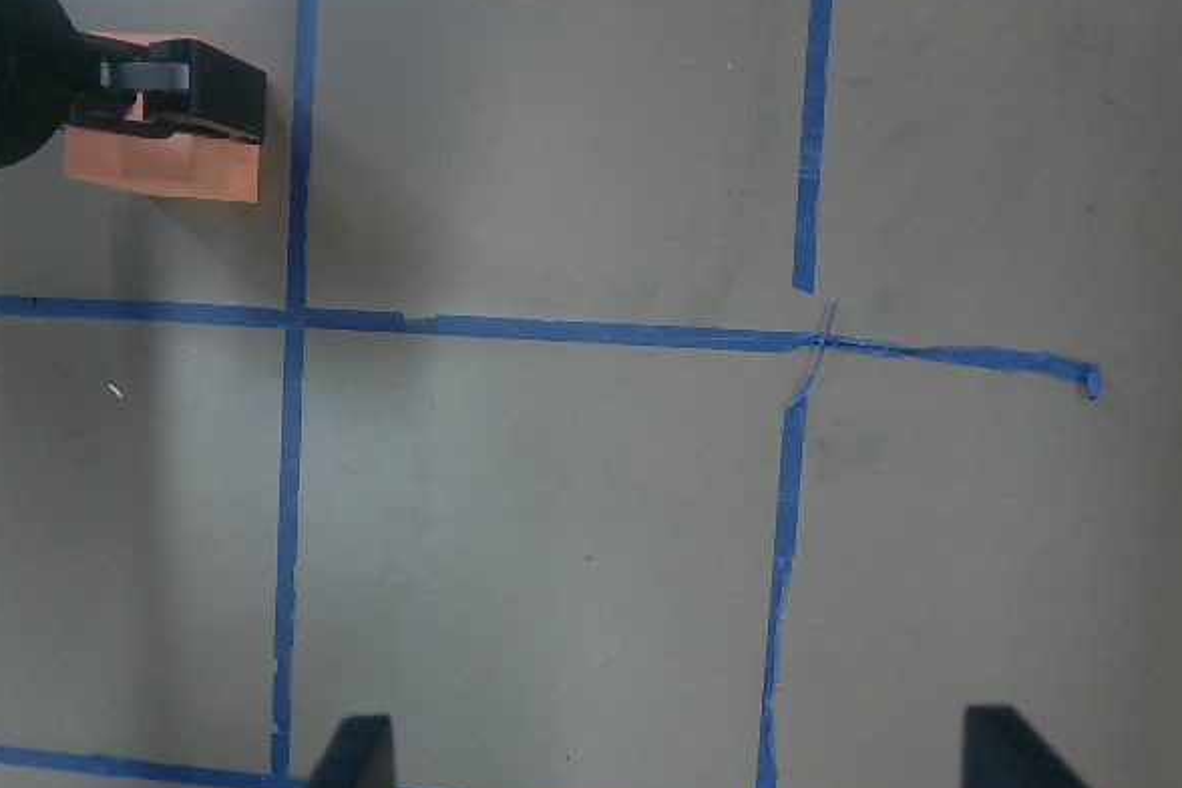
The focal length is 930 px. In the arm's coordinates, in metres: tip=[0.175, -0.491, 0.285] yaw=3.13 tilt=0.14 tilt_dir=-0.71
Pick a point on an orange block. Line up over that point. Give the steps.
Orange block: at (200, 167)
Going straight down, the gripper lands at: (694, 511)
Error right in the image ≈ -0.217 m
Error up in the image ≈ 0.161 m
Image right, in the arm's axes = (cos(yaw), sin(yaw)) = (cos(3.13), sin(3.13)) = (-1.000, 0.012)
Image up, in the arm's axes = (-sin(yaw), cos(yaw)) = (-0.012, -1.000)
Move = error right · image right + error up · image up = -0.217 · (-1.000, 0.012) + 0.161 · (-0.012, -1.000) = (0.215, -0.164) m
New position = tip + move = (0.175, -0.491) + (0.215, -0.164) = (0.390, -0.655) m
Length of the move = √(0.215² + (-0.164)²) = 0.270 m
Already lined up (within 0.02 m)? 0.270 ≥ 0.02, so no
